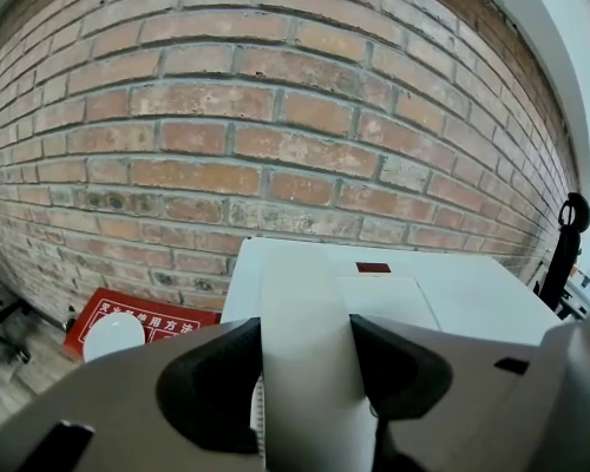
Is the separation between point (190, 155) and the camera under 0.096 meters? no
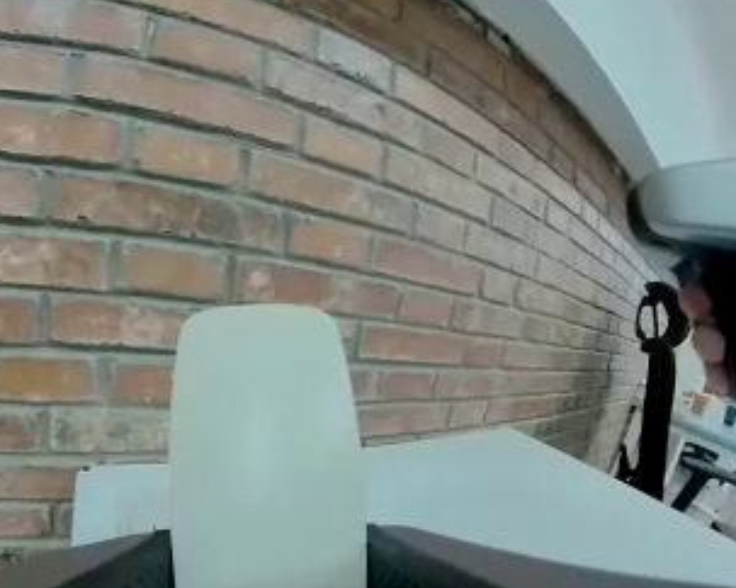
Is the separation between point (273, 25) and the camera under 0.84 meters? yes
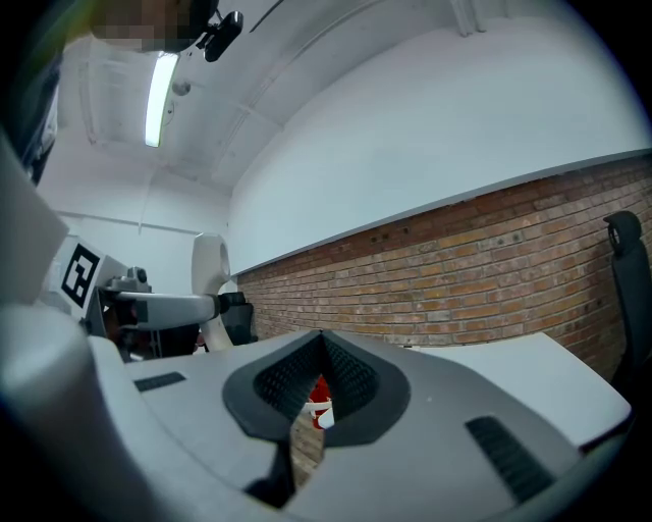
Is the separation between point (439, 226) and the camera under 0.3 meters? no
